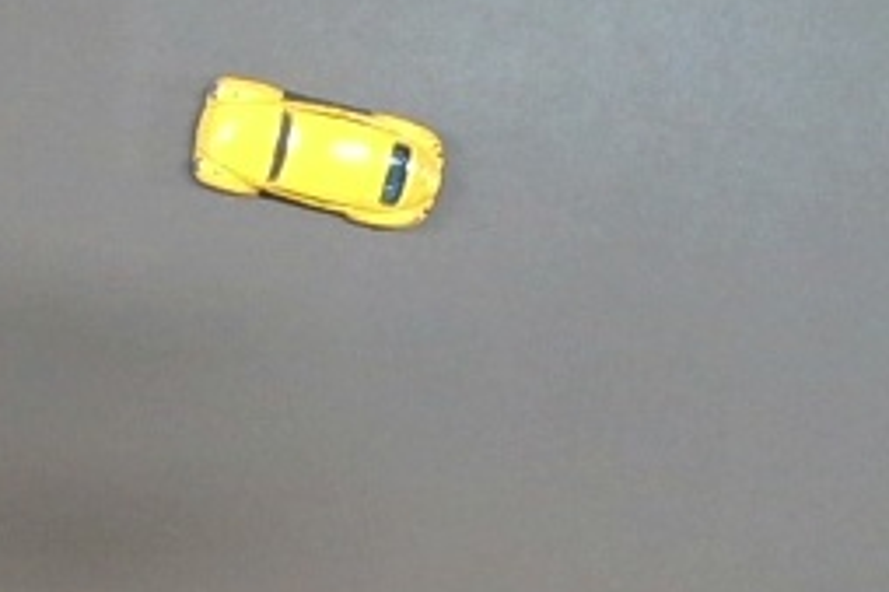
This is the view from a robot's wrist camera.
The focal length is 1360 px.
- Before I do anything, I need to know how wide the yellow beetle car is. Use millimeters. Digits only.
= 43
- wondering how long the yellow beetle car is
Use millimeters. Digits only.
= 101
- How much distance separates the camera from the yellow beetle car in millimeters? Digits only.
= 549
